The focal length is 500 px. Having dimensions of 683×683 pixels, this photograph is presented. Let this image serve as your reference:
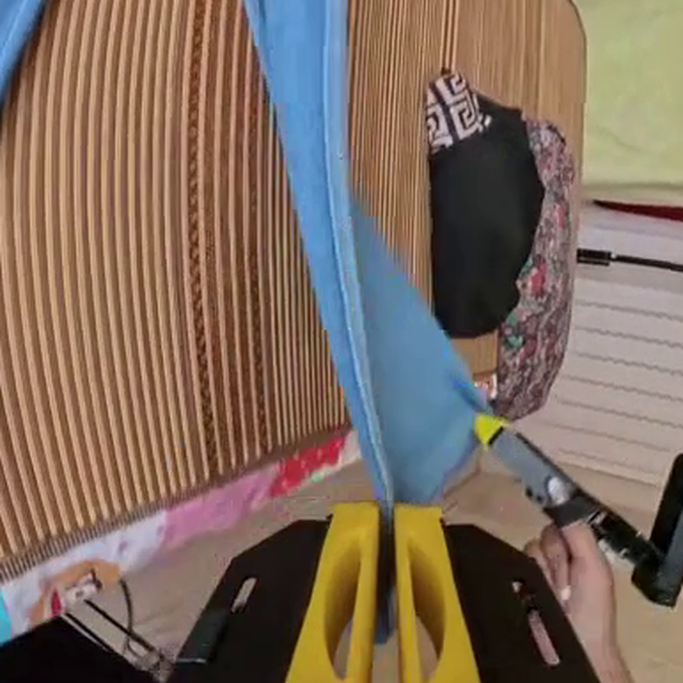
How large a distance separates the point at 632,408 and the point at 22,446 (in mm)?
2547

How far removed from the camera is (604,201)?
6.358ft

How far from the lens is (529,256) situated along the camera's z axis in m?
0.779

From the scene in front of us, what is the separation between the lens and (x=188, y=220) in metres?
0.336

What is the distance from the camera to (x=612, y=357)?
7.295ft

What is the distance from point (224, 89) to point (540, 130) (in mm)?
655

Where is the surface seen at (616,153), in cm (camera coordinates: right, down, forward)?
(97.5, -77.4, 170.6)

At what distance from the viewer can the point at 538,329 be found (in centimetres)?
85.6

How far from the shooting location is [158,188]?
31.7 cm

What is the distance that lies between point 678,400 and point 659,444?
0.866 ft

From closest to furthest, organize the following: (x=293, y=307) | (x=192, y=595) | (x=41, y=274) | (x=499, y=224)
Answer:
(x=41, y=274)
(x=293, y=307)
(x=499, y=224)
(x=192, y=595)

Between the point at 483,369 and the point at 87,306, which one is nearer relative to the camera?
the point at 87,306

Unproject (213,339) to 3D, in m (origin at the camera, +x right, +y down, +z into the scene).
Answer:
(-0.091, -0.004, 0.360)

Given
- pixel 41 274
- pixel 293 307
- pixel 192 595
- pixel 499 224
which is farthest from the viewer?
pixel 192 595

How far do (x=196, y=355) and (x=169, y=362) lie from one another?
0.88 inches

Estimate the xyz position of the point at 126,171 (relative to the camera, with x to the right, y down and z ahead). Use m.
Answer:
(-0.130, -0.111, 0.299)

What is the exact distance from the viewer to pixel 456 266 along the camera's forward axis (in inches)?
24.64

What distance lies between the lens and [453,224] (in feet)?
1.998

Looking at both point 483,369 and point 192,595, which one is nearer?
point 483,369

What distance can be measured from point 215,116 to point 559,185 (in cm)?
75.5

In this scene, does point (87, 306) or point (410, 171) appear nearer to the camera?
point (87, 306)

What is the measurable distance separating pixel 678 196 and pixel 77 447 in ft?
6.981

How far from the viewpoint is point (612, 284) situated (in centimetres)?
214.6
